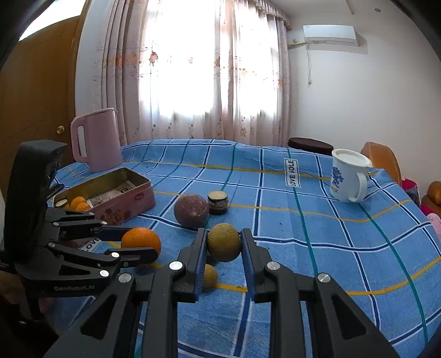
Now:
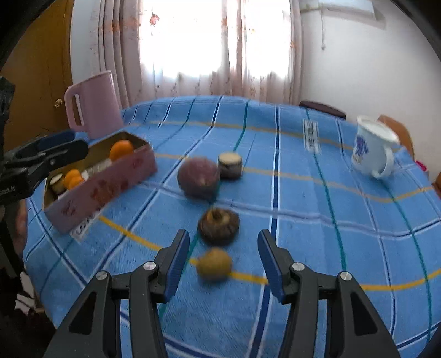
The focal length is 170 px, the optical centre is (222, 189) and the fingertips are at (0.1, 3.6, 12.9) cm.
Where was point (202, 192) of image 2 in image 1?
[194, 224]
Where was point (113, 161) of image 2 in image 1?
[117, 194]
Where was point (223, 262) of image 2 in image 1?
[210, 275]
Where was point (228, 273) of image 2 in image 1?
[214, 283]
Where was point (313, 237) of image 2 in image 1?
[287, 256]
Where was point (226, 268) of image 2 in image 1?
[212, 279]
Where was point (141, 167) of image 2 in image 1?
[142, 201]
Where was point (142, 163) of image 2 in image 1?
[143, 198]
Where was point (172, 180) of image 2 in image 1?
[169, 214]
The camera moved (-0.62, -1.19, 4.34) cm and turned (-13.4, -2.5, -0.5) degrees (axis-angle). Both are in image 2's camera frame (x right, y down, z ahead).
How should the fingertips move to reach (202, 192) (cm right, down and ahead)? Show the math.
Match in image 1: (194, 224)
Lens distortion: small
Without the rotation = (194, 224) rotated by (13.4, 2.5, 0.5) degrees = (202, 183)
Shift in y = 183 - 192 = -9 px, too small to triangulate
Depth ≈ 19.2 cm
Right of the camera = (x - centre x) * depth / focal length = (202 - 222) * 19.2 / 170 = -2.3 cm
Down from the camera = (y - centre y) * depth / focal length = (192 - 189) * 19.2 / 170 = 0.3 cm
Offset = (right, down, depth) - fingertips = (-2.3, 0.3, 19.2) - (0.1, 3.6, 12.9) = (-2.4, -3.3, 6.3) cm
Between the fingers? no
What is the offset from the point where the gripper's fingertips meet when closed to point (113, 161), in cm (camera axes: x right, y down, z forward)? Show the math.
Match in image 1: (117, 194)
Lens distortion: too large to triangulate
Depth ≈ 26.8 cm
Right of the camera ≈ -20.4 cm
Down from the camera ≈ -5.3 cm
Offset = (right, down, depth) - fingertips = (-20.4, -5.3, 26.8) - (0.1, 3.6, 12.9) = (-20.5, -8.9, 13.9) cm
Between the fingers? no
